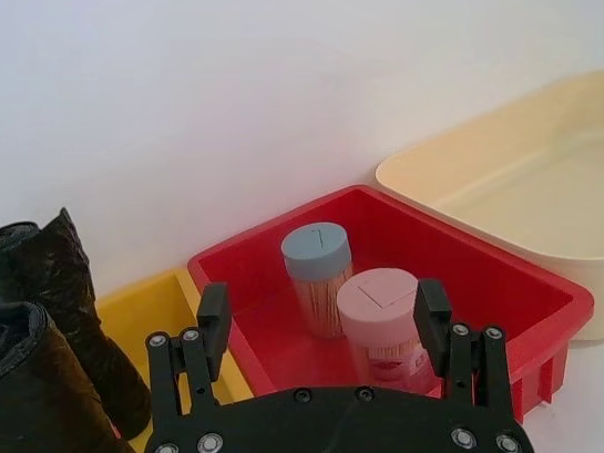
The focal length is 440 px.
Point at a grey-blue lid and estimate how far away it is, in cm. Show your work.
Location: (315, 250)
Edge pixels: (284, 259), (348, 245)
Apparent size = √((348 − 284)² + (259 − 245)²) = 66 px
Actual size ≈ 4.7 cm
Depth = focal length × actual size / apparent size = 440 × 4.7 / 66 = 31.3 cm
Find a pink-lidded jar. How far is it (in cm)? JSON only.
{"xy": [376, 300], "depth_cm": 25.1}
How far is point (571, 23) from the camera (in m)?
0.484
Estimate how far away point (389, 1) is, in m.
0.383
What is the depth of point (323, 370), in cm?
32.8
